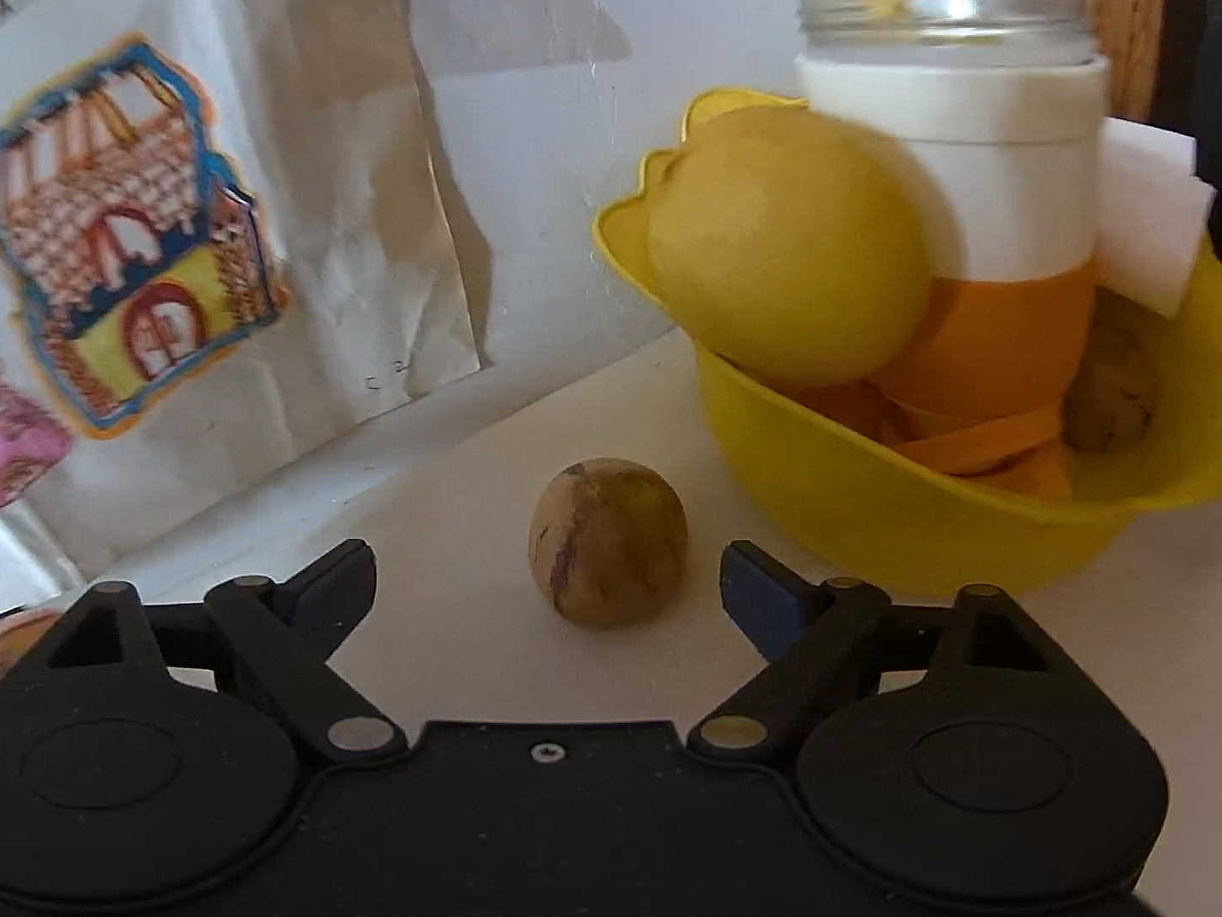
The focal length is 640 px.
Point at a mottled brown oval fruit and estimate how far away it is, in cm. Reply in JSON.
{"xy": [609, 526], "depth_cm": 17.2}
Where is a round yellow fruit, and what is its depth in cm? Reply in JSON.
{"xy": [789, 257], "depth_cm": 10.1}
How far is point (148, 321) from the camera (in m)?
0.159
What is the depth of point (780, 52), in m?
0.216
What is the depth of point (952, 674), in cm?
6.0
